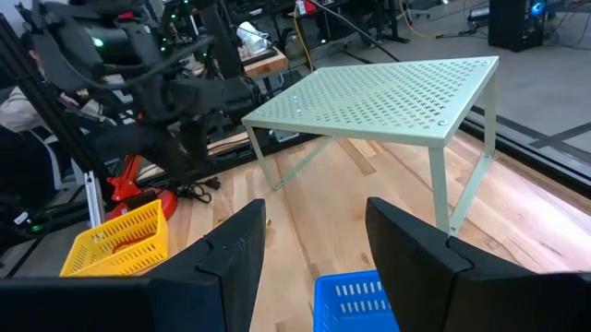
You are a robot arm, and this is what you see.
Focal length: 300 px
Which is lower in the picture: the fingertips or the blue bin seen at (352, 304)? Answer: the blue bin seen at (352, 304)
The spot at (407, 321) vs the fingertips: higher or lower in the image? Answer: lower
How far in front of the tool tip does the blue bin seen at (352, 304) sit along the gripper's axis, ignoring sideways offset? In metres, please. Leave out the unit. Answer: 0.148
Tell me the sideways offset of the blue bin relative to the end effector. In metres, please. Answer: right 0.051
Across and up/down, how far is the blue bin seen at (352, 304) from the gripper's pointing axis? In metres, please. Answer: right 0.051 / down 0.194
